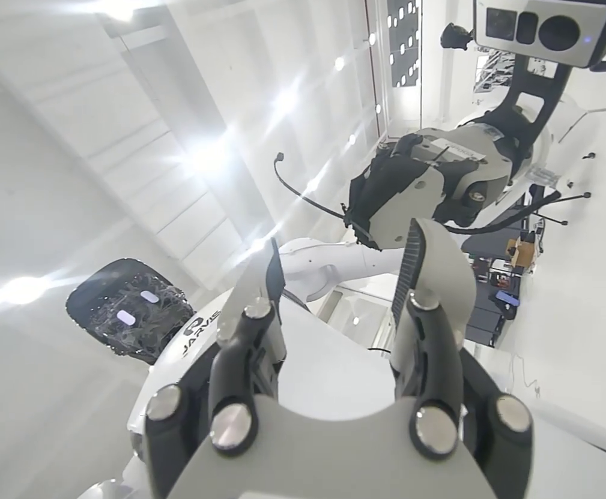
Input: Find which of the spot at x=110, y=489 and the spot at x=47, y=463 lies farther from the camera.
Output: spot at x=47, y=463
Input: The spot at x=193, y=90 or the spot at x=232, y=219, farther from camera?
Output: spot at x=232, y=219
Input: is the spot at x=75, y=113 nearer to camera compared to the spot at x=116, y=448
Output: yes
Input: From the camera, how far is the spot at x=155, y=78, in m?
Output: 3.85
